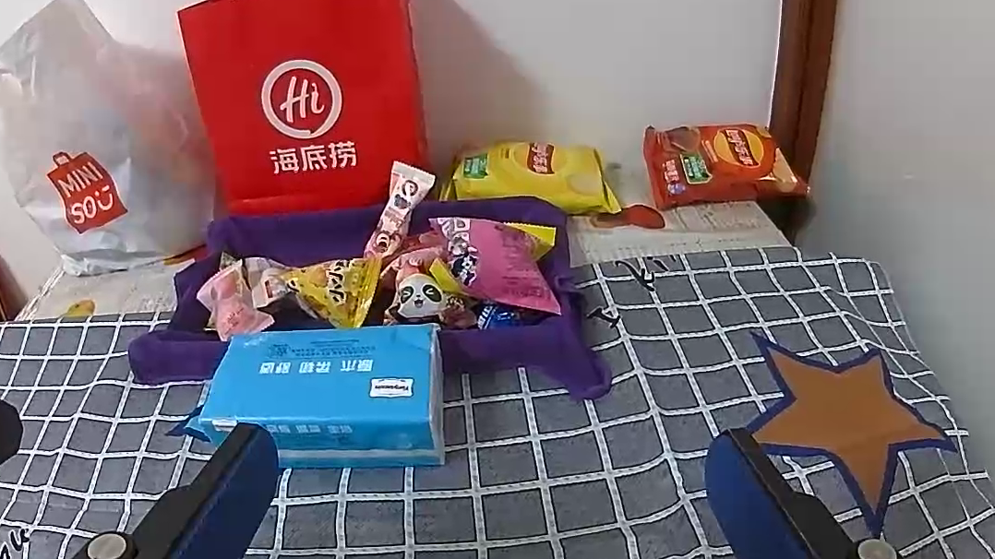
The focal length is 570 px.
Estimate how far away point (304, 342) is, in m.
0.372
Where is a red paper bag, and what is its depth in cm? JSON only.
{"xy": [304, 71], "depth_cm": 50.6}
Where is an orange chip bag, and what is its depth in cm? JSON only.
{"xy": [713, 162], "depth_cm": 62.0}
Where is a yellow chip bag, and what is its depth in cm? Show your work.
Position in the image: (555, 175)
Edges: (455, 165), (606, 184)
Size in the image = √((606 − 455)² + (184 − 165)²) = 152 px
Physical size ≈ 16.6 cm
Depth = focal length × physical size ÷ size in the image = 570 × 16.6 ÷ 152 = 62.2 cm
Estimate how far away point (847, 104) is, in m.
0.558
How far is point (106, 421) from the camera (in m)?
0.384
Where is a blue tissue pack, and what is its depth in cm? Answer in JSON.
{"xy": [340, 399], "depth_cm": 33.4}
